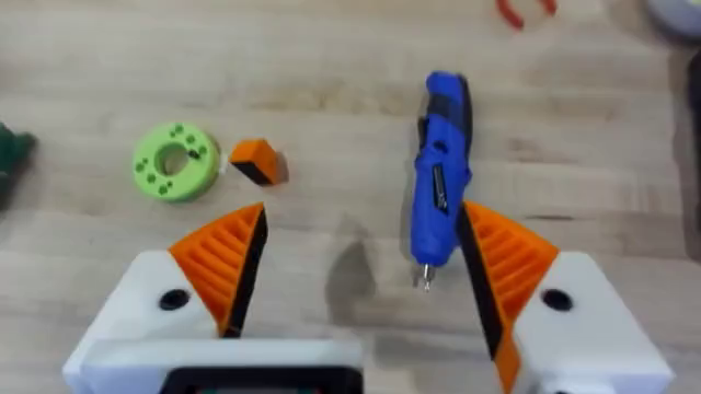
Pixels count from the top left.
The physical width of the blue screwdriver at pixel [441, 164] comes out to 4.9 cm.
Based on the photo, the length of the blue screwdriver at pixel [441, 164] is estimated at 19.8 cm.
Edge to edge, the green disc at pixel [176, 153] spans 9.1 cm.
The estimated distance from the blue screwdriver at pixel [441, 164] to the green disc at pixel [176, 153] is 28.8 cm.
